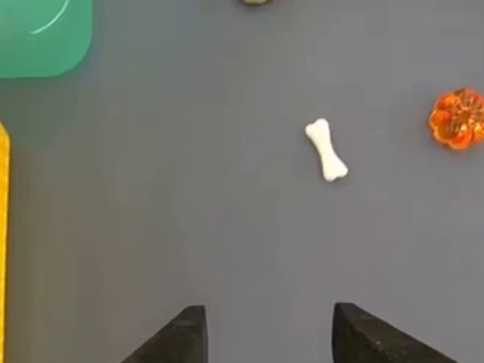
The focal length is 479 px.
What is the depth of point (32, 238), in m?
0.20
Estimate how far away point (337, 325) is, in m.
0.10
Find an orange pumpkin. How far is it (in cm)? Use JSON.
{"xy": [461, 118], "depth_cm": 19.0}
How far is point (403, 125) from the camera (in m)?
0.20
